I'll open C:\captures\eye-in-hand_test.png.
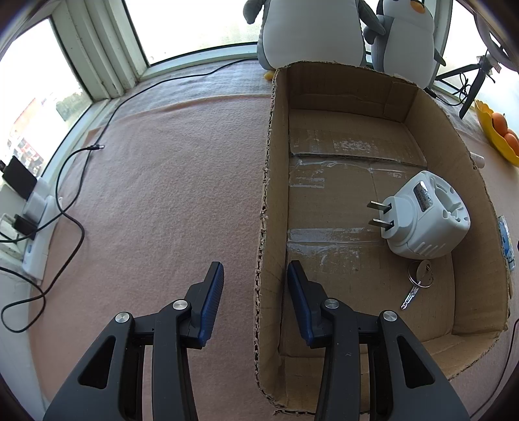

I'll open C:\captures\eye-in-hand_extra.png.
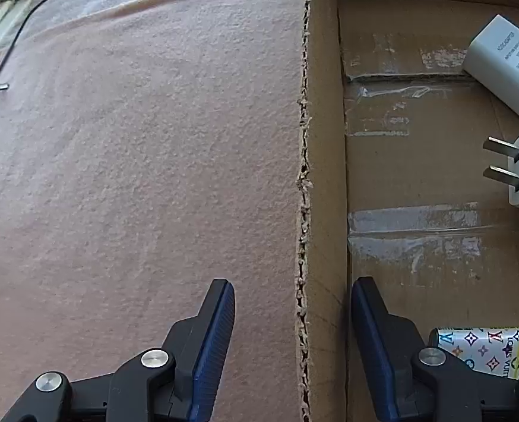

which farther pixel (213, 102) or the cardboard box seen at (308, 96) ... pixel (213, 102)
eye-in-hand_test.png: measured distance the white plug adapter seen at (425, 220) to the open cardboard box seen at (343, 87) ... 169 millimeters
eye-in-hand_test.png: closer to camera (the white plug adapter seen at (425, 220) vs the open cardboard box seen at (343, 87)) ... the white plug adapter
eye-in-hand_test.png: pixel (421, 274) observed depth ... 107 millimeters
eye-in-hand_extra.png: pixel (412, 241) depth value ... 132 millimeters
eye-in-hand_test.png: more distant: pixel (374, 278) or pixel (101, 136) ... pixel (101, 136)
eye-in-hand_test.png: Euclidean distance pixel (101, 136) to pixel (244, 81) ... 265 millimeters
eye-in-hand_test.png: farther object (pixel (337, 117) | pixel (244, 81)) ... pixel (244, 81)
